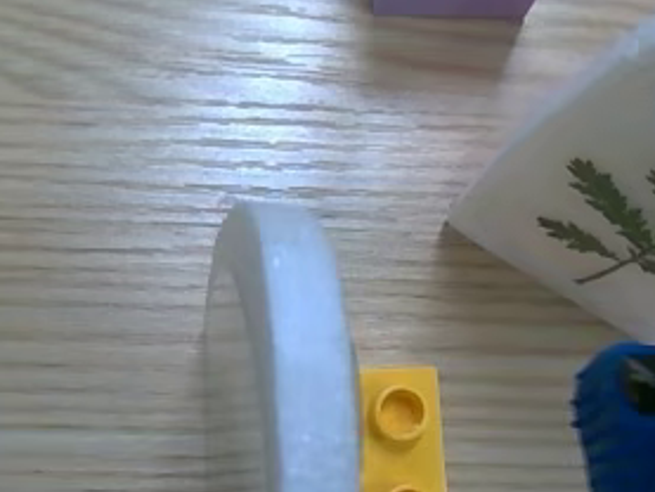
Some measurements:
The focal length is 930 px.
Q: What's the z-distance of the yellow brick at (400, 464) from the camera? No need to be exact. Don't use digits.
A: fifteen centimetres
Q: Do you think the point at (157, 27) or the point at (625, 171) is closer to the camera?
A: the point at (625, 171)
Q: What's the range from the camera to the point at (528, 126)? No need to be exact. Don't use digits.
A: fourteen centimetres
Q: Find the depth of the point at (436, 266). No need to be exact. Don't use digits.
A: eighteen centimetres
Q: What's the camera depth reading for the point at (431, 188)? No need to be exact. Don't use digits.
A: nineteen centimetres
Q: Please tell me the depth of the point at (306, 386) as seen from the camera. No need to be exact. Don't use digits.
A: nine centimetres
